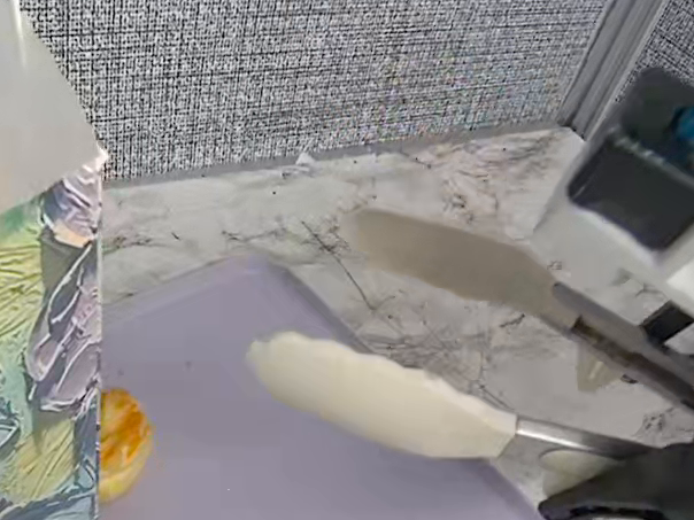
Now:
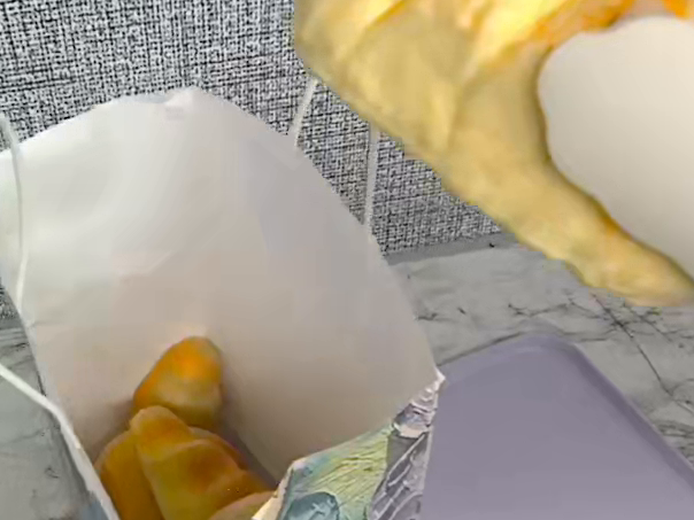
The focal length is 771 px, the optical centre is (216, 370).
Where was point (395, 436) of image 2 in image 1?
[50, 240]
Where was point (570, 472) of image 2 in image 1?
hidden
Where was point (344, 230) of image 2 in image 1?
out of view
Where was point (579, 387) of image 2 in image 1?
[291, 305]
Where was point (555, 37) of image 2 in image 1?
out of view
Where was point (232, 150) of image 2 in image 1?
out of view
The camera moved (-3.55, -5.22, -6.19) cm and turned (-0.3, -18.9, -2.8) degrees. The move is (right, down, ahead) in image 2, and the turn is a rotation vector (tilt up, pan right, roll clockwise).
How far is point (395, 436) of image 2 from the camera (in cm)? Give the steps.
Same point in image 1: (50, 240)
Lens distortion: small, but non-square pixels can throw off triangulation
Estimated depth ≈ 25.3 cm
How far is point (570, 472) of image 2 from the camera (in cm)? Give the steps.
Same point in image 1: hidden, so can't triangulate
Estimated depth ≈ 53.5 cm
